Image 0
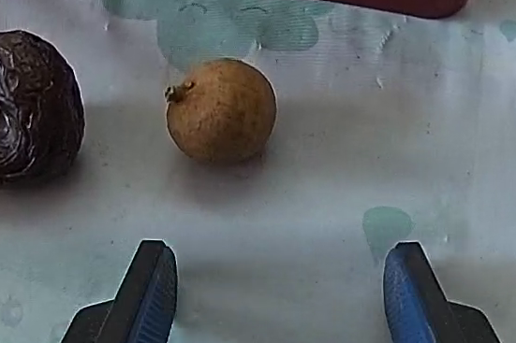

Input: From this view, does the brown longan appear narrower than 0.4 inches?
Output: Nope.
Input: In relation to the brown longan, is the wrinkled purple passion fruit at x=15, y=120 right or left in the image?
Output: left
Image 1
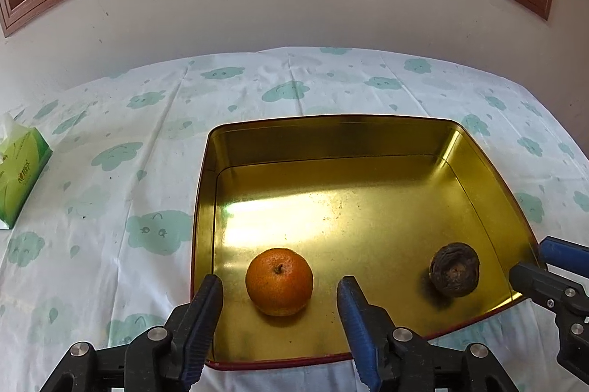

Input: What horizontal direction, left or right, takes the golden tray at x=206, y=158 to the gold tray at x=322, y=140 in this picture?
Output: right
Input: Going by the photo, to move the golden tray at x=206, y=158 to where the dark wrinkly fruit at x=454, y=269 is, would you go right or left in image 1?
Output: right
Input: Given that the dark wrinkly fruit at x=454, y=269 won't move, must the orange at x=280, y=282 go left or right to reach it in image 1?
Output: right
